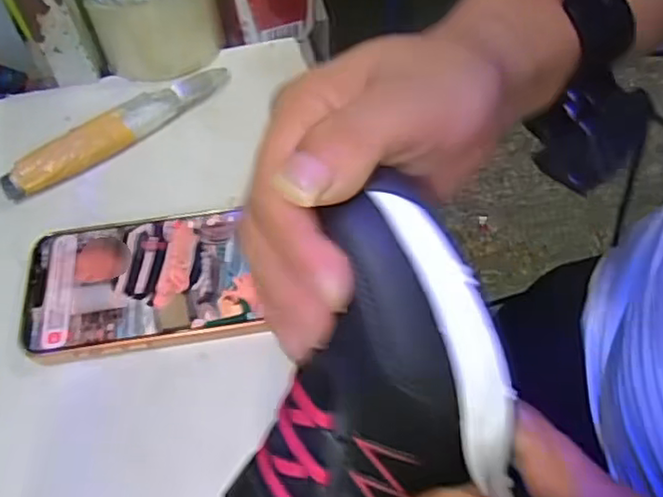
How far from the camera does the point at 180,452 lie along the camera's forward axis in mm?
319

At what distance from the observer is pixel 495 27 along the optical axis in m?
0.24

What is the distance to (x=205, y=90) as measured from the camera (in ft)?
1.46

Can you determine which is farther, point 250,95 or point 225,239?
point 250,95

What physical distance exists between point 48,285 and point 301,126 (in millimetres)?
223

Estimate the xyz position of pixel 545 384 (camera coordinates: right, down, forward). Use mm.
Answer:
(156, 98, 473)

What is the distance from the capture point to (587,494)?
20.1 centimetres

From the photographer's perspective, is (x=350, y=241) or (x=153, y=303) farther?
(x=153, y=303)

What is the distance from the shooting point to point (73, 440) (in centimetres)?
32.3

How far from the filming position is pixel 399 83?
20.3 cm

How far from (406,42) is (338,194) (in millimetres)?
69

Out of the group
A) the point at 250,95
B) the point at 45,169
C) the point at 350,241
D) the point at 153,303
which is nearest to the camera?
the point at 350,241

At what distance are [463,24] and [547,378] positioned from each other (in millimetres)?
318

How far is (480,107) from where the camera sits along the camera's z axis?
0.682 feet

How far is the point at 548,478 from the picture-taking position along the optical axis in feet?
0.68

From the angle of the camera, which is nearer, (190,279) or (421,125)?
(421,125)

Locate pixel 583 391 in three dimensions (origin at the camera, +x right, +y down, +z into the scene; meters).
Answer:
(0.180, 0.100, 0.463)

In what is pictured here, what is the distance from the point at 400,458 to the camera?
0.20 metres

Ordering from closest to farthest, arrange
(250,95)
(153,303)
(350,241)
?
1. (350,241)
2. (153,303)
3. (250,95)

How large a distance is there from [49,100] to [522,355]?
40.8 centimetres

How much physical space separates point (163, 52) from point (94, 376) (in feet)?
0.84

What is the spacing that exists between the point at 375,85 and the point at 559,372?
34.6 centimetres

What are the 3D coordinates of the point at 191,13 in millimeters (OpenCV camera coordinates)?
(-109, -184, 468)
